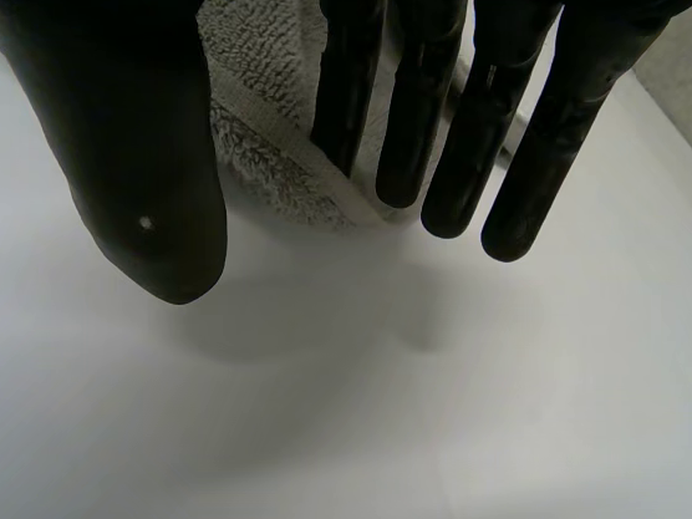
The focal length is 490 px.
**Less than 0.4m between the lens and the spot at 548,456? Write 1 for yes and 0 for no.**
1

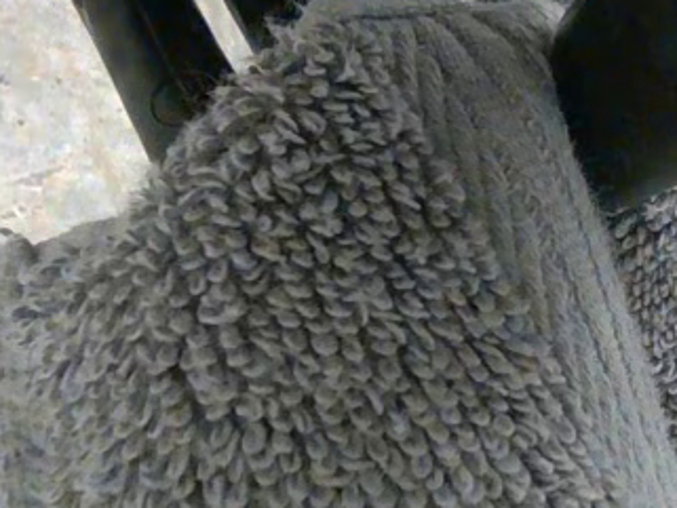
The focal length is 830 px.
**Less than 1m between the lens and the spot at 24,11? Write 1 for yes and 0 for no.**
1

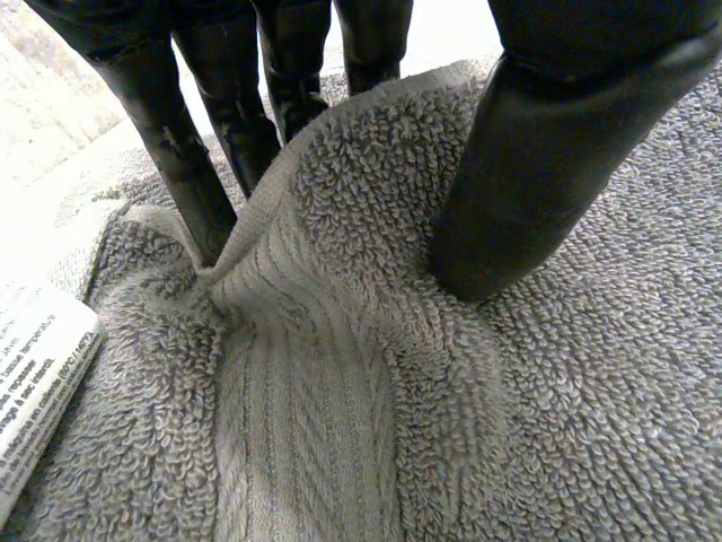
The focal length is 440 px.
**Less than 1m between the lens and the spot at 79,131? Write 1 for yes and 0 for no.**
1

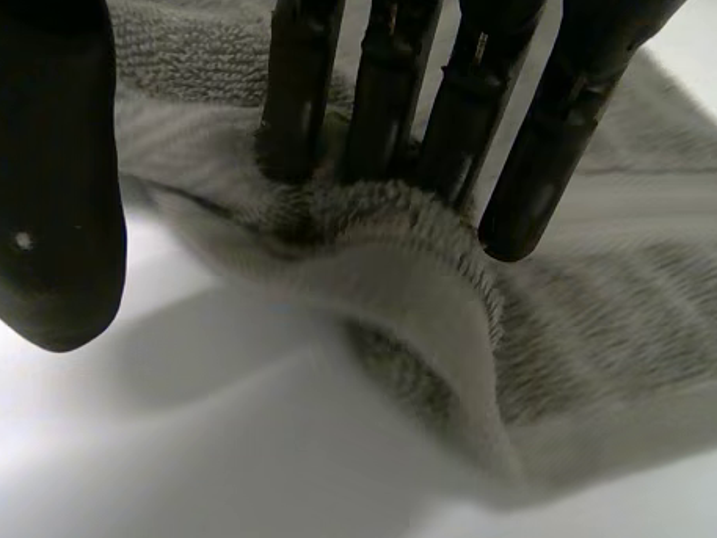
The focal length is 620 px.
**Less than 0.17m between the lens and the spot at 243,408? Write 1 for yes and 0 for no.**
0

